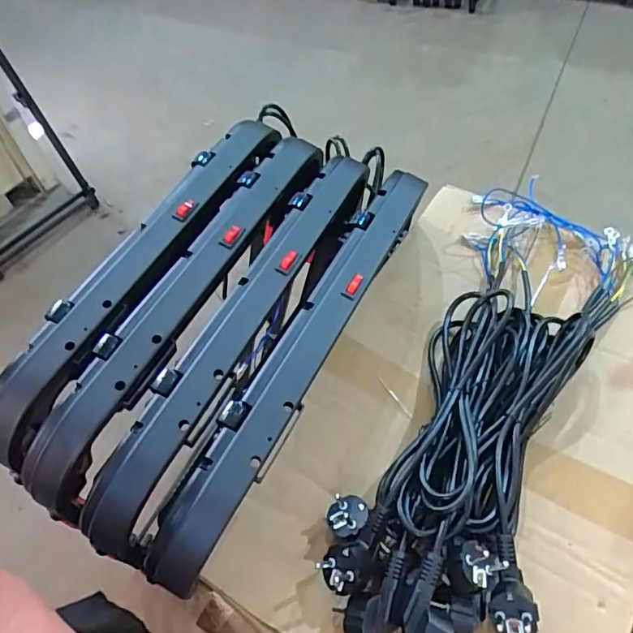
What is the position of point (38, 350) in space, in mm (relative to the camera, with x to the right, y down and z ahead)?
(-247, 31, 465)

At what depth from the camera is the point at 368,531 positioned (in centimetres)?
42.2

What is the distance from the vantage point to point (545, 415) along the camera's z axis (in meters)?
0.498

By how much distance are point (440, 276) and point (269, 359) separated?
25.6 centimetres

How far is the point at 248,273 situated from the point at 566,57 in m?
2.110

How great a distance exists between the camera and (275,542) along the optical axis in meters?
0.457

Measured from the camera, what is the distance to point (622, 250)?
586 mm

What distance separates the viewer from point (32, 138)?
2106 millimetres

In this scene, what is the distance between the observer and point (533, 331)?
54.4 cm

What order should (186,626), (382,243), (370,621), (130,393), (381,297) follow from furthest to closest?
(186,626) > (381,297) > (382,243) > (130,393) > (370,621)

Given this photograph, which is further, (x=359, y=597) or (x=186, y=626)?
(x=186, y=626)

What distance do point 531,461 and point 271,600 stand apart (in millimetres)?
264

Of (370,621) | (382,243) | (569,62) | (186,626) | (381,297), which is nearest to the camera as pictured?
(370,621)

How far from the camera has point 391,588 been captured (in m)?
0.401

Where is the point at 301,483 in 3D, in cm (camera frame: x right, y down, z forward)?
(-1.4, 15.7, 49.2)

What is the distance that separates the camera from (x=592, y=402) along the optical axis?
0.516m

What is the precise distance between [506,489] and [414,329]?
197 millimetres

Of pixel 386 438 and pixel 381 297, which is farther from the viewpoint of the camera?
pixel 381 297

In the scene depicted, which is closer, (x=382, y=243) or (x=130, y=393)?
(x=130, y=393)

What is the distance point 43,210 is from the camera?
88.57 inches

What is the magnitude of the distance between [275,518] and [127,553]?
0.127 m

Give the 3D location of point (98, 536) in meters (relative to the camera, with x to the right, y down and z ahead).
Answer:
(-0.176, 0.177, 0.421)

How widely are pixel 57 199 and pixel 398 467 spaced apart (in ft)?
7.310
